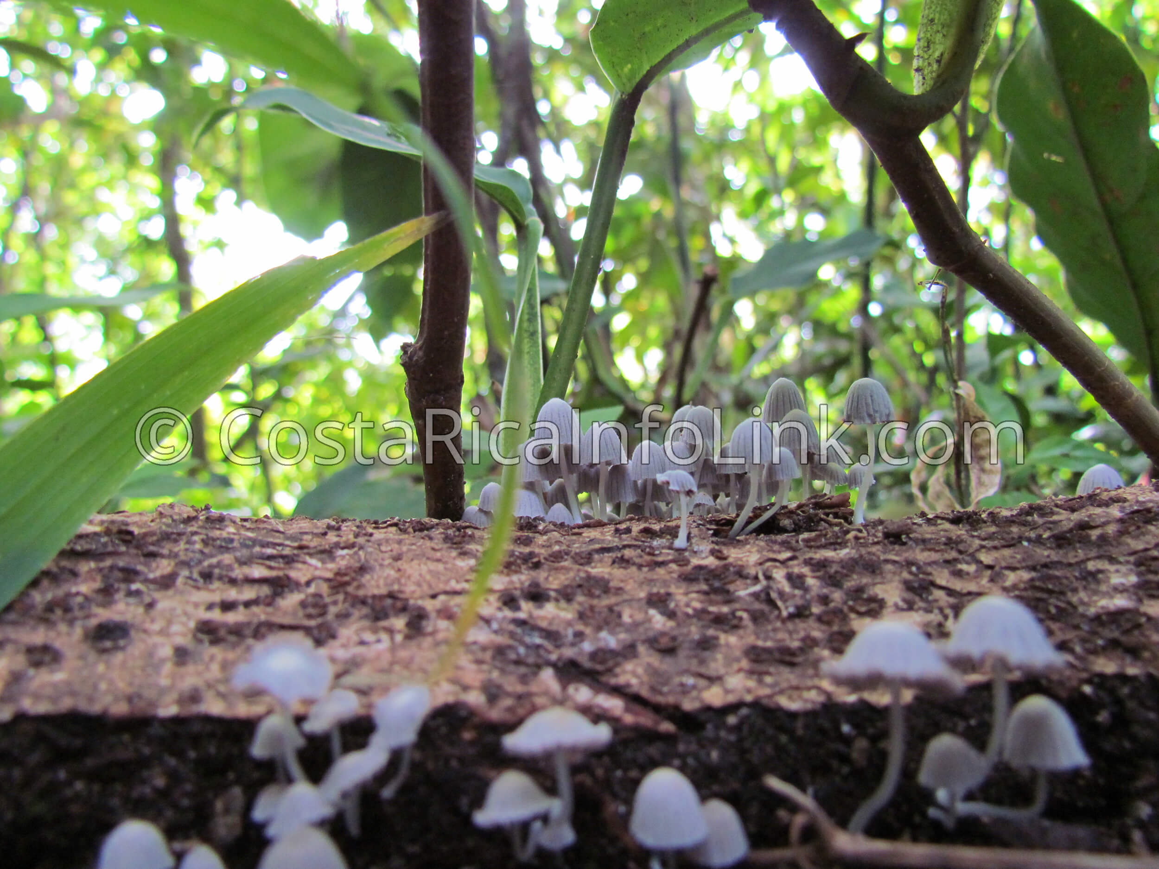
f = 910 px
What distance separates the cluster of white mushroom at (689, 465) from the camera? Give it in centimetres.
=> Looks like 19.3 centimetres.
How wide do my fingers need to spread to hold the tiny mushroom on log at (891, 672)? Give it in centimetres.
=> Probably around 1.8 centimetres.
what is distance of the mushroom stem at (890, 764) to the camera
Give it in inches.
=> Somewhere near 4.9 inches.
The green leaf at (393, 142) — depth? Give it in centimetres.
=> 21.6 centimetres from the camera.
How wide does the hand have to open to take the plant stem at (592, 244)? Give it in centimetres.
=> I'd say 0.5 centimetres.
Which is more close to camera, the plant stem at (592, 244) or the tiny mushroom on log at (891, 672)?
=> Closer: the tiny mushroom on log
